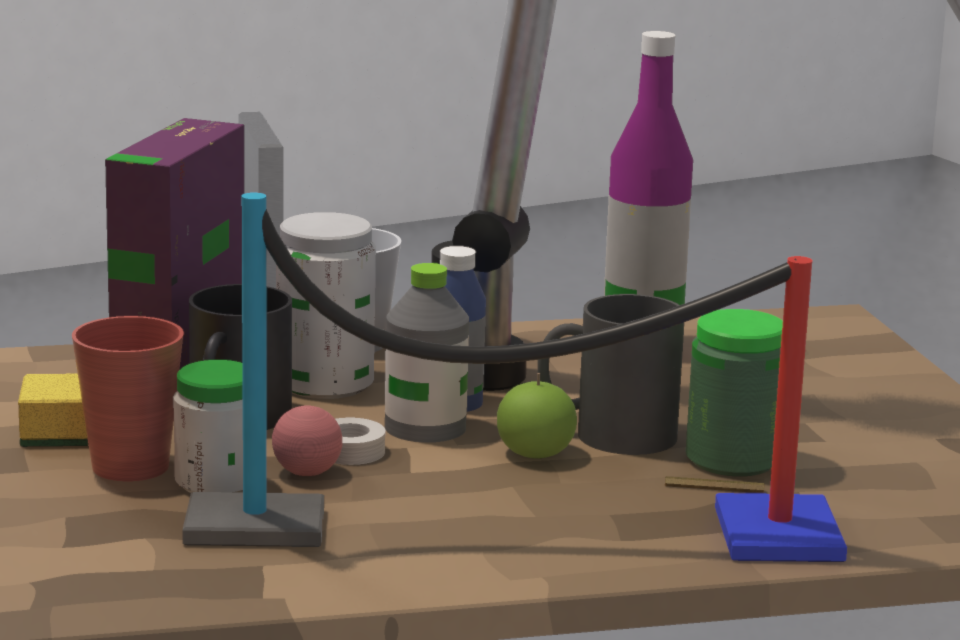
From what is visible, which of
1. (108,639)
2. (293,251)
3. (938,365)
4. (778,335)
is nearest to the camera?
(108,639)

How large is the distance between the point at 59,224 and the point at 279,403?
292.3 cm

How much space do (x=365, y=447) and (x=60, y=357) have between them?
1.227ft

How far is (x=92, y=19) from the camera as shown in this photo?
467.4cm

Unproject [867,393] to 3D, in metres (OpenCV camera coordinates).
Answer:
(0.350, 0.066, 2.071)

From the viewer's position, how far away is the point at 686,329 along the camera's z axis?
2.23 metres

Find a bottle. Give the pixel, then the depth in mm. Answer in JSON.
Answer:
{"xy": [650, 187], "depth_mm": 2081}

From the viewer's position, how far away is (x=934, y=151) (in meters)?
5.91

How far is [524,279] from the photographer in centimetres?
480.9

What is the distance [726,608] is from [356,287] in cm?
48.3

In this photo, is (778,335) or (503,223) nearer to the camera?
(778,335)

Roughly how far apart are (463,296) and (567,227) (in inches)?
127.33

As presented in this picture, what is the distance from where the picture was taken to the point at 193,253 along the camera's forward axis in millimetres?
2002

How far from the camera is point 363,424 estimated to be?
1910 mm

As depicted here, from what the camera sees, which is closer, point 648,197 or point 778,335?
point 778,335

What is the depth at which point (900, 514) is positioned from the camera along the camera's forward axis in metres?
1.81

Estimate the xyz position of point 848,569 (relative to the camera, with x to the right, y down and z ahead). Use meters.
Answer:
(0.275, 0.186, 1.710)

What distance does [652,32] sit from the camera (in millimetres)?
2082
